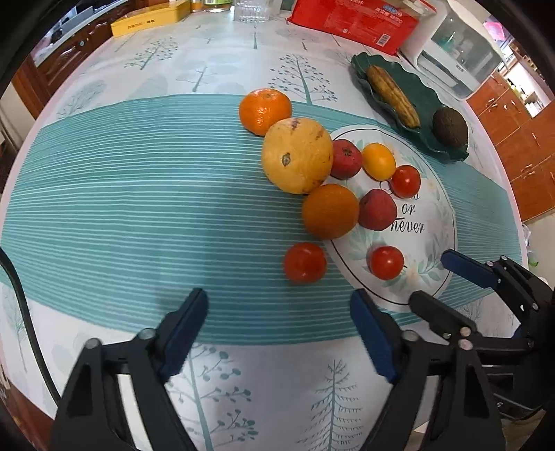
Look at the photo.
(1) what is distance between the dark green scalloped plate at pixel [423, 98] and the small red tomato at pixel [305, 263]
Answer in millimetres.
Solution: 398 mm
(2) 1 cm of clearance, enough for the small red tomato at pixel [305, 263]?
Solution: No
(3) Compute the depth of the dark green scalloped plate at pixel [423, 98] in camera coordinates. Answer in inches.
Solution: 10.4 in
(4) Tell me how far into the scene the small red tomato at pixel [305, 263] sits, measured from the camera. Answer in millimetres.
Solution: 127 mm
